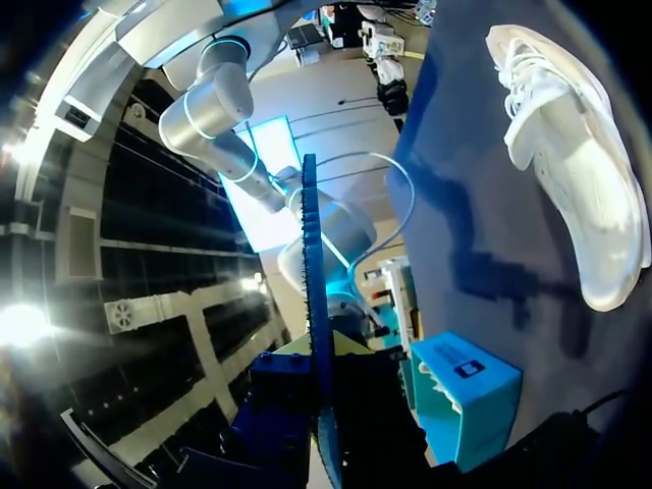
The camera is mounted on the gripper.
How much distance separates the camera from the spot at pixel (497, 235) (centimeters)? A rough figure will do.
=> 29 cm.
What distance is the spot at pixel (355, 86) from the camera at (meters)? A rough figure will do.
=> 1.98 m.
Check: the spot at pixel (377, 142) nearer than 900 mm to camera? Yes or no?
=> No.
